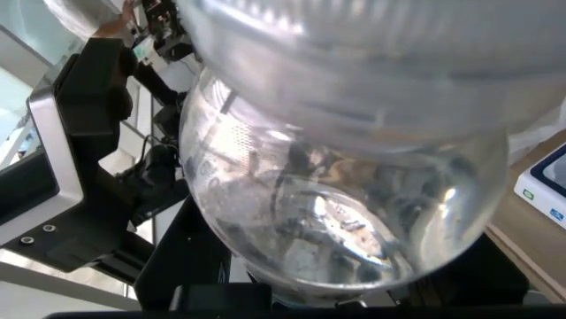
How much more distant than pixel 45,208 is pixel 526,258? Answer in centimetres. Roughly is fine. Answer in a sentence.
The distance from the camera to pixel 526,258 minus the distance to pixel 45,208 comes out to 26 cm.

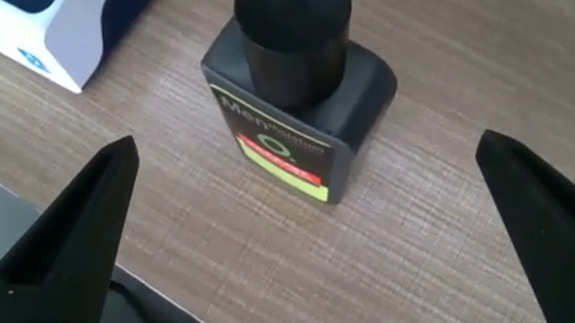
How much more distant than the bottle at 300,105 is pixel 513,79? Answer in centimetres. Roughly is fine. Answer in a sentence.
The distance from the camera to pixel 513,79 minus the distance to the bottle at 300,105 comes out to 11 cm.

